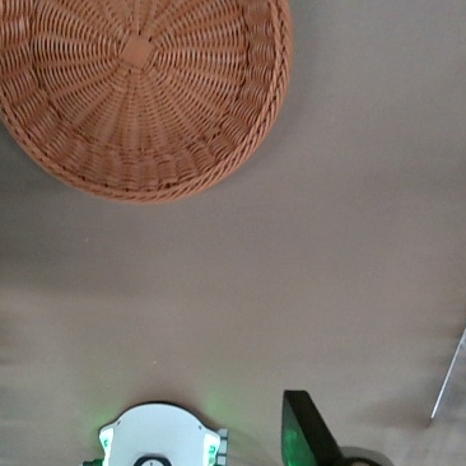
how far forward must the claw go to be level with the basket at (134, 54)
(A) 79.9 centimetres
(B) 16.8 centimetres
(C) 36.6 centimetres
C
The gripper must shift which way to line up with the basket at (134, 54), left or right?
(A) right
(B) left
B
